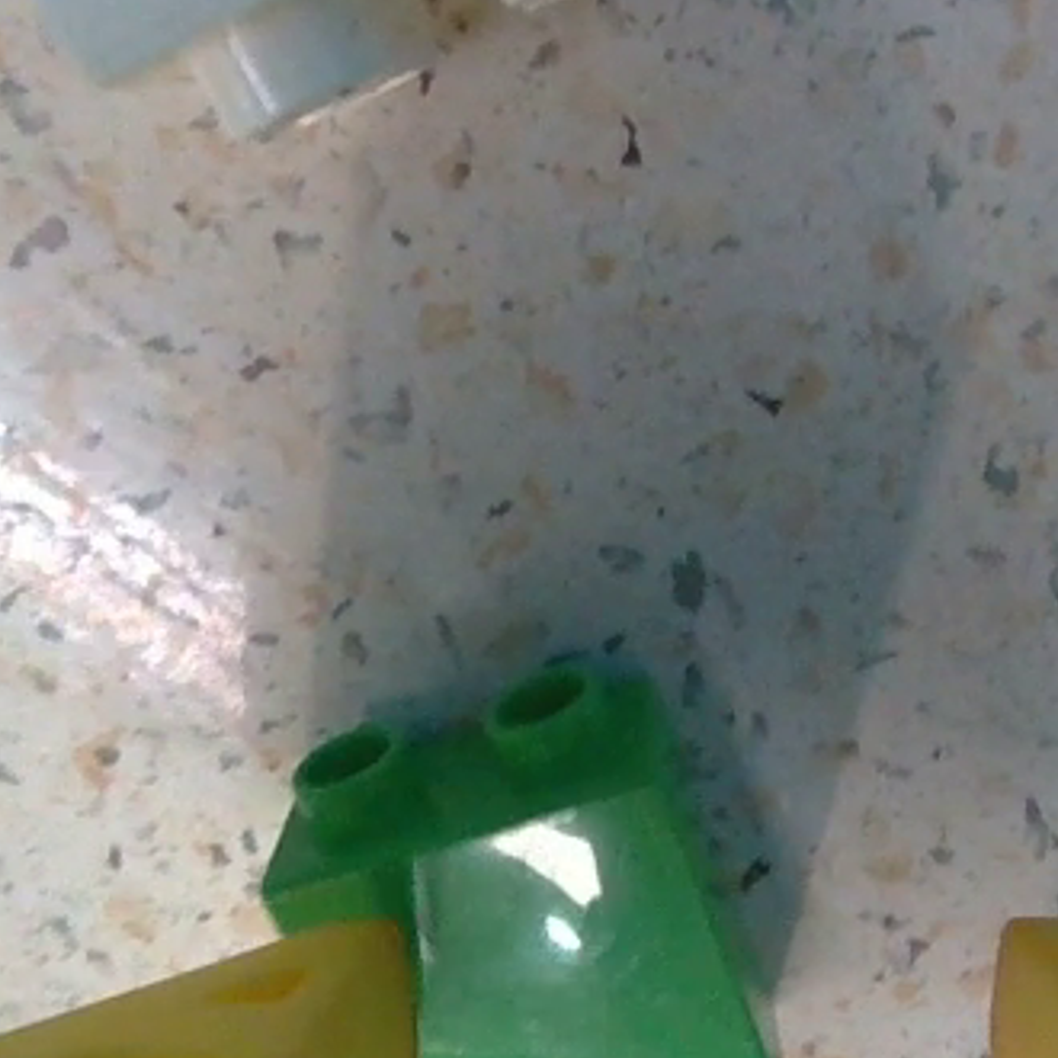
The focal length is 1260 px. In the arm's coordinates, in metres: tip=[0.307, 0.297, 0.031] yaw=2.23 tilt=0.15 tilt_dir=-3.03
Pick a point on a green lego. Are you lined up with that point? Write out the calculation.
Green lego: at (591, 1049)
Going straight down, the gripper lands at: (699, 952)
Gap right in the picture: about -0.008 m
Gap up in the picture: about -0.009 m
Picture right, in the arm's axes = (cos(yaw), sin(yaw)) = (cos(2.23), sin(2.23)) = (-0.612, 0.790)
Picture up, in the arm's axes = (-sin(yaw), cos(yaw)) = (-0.790, -0.612)
Move = gap right * picture right + gap up * picture up = -0.008 * (-0.612, 0.790) + (-0.009) * (-0.790, -0.612) = (0.012, -0.001) m
New position = tip + move = (0.307, 0.297) + (0.012, -0.001) = (0.319, 0.296) m
Length of the move = sqrt(0.012^2 + (-0.001)^2) = 0.012 m
Lined up (within 0.02 m)? 0.012 < 0.02, so yes
